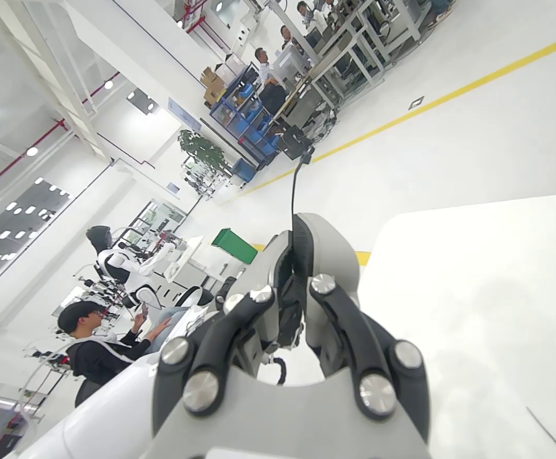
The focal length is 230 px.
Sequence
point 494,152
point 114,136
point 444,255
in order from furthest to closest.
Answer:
1. point 114,136
2. point 494,152
3. point 444,255

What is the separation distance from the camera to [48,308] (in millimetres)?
5035

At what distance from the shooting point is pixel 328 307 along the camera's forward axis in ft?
0.269

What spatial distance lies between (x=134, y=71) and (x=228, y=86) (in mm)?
1742

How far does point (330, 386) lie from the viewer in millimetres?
62

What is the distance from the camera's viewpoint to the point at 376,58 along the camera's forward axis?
313.1cm

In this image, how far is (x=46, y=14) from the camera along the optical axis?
4.125 meters

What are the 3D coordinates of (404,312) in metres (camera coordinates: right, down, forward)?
(0.215, 0.140, 0.379)

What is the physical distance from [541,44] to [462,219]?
6.615 feet

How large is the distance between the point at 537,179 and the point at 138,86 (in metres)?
6.099

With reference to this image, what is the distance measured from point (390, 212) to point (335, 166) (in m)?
1.224

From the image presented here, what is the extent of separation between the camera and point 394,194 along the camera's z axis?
63.43 inches

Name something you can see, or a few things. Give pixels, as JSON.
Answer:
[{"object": "zip tie", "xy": [294, 189]}]

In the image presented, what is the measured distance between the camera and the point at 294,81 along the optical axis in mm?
3779

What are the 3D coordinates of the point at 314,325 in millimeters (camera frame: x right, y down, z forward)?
(15, 38, 90)

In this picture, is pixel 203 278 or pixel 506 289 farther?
pixel 203 278

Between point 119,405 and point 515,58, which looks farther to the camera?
point 515,58

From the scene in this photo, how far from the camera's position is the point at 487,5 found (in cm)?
213.3
